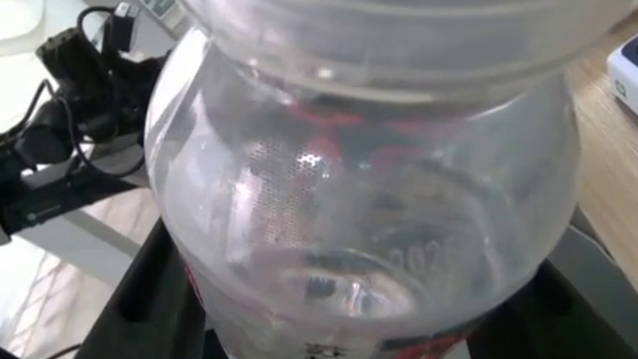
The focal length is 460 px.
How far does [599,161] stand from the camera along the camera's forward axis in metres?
0.525

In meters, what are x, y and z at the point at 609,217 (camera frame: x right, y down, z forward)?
(0.289, 0.039, 0.481)

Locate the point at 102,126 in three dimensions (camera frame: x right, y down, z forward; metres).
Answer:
(-0.230, -0.057, 0.473)

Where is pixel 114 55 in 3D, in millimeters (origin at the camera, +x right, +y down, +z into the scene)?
(-207, -126, 456)

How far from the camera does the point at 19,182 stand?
52.7 cm

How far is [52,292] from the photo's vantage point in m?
1.984

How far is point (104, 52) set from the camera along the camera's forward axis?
0.452 metres

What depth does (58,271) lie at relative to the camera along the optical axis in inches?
82.12

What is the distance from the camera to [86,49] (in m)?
0.445

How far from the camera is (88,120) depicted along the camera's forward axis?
0.470 meters

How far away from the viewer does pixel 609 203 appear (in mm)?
490

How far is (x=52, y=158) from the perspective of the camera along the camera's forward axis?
19.67 inches
